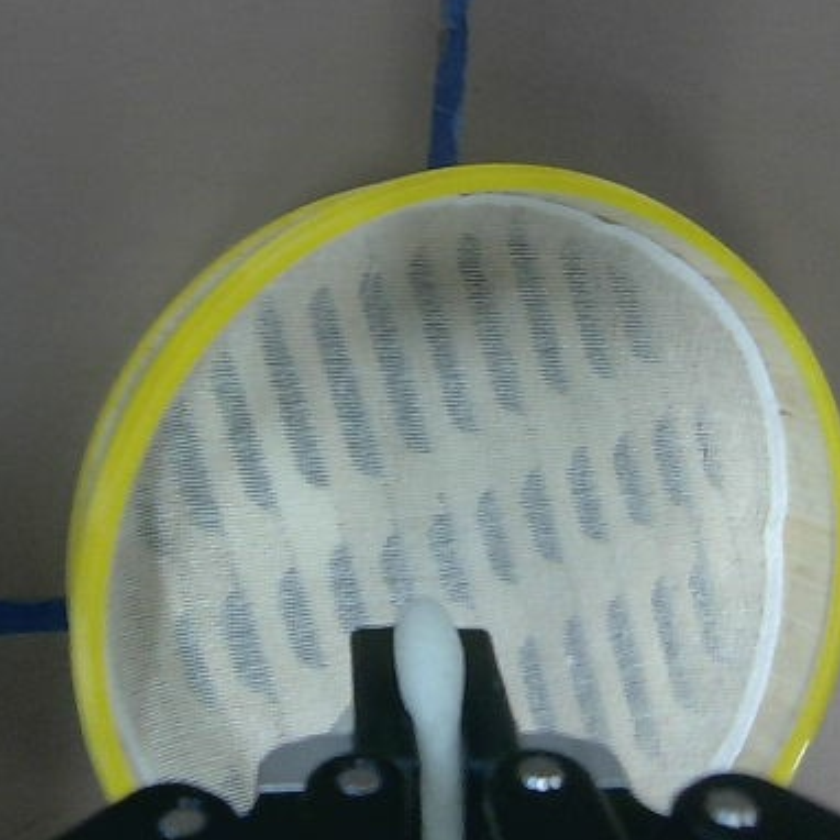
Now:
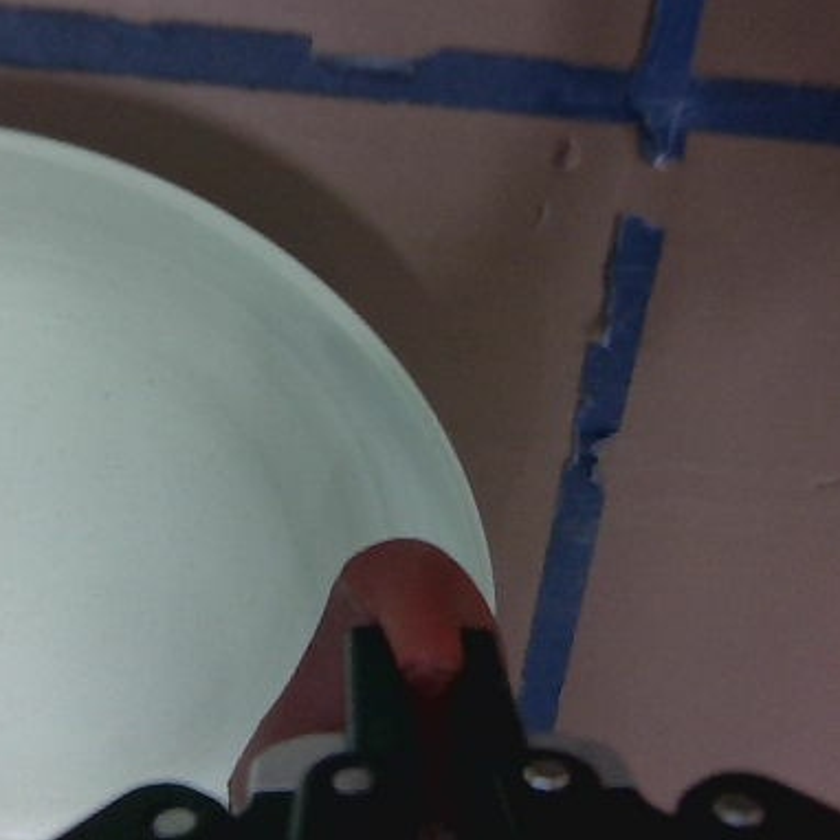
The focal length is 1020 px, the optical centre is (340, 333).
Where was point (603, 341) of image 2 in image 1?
out of view
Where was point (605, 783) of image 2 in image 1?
on the gripper
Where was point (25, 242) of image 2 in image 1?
out of view
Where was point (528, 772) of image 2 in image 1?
on the gripper
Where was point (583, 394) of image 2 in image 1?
out of view
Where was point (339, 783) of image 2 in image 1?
on the gripper
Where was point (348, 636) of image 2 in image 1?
on the gripper
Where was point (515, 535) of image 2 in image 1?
out of view
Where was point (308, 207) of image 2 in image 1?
out of view
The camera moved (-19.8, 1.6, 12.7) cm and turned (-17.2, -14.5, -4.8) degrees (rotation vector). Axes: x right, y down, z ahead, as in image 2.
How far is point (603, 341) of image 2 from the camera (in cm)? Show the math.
In image 1: out of view, so can't triangulate
Depth by eye ≈ 20.2 cm
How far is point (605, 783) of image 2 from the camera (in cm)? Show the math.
In image 1: it moves with the camera, so can't triangulate
Depth by eye ≈ 11.4 cm
